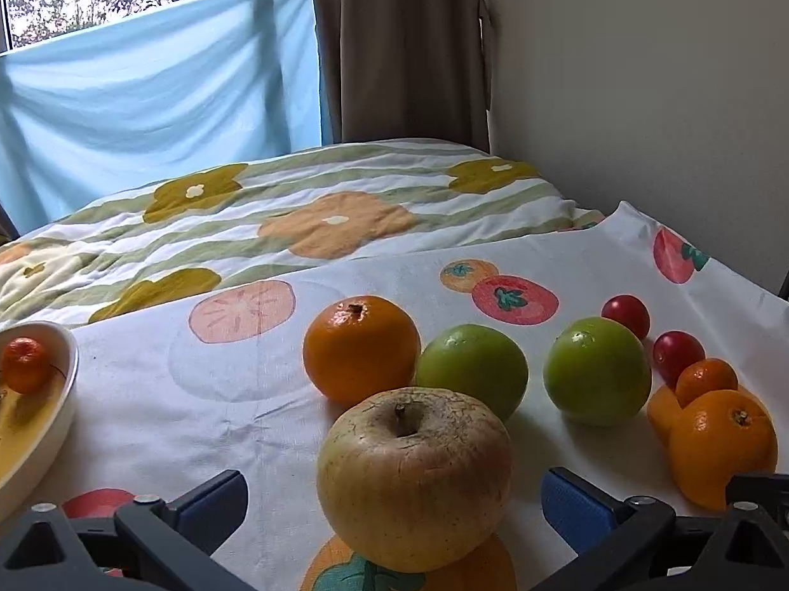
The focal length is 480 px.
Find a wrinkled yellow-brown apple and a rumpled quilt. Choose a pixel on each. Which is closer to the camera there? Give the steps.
Wrinkled yellow-brown apple: at (413, 479), depth ~ 13.9 cm
Rumpled quilt: at (276, 206), depth ~ 92.4 cm
Depths: 13.9 < 92.4
Closer: wrinkled yellow-brown apple
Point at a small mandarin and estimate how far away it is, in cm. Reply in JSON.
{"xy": [25, 365], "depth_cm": 24.4}
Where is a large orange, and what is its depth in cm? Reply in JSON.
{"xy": [721, 447], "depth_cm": 16.6}
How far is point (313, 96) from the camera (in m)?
1.364
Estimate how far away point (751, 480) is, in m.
0.123
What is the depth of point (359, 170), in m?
1.025
